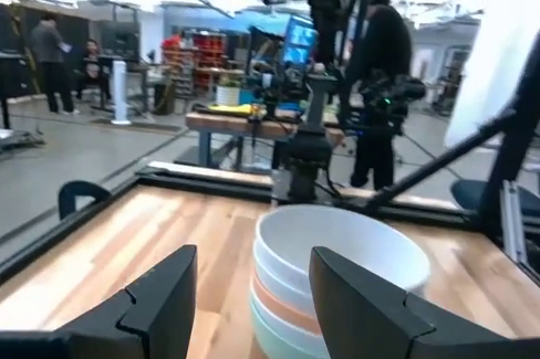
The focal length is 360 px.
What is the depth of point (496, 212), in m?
0.676
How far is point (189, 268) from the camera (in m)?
0.093
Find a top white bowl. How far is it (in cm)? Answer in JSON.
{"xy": [299, 226], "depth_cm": 37.6}
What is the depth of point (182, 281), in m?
0.084
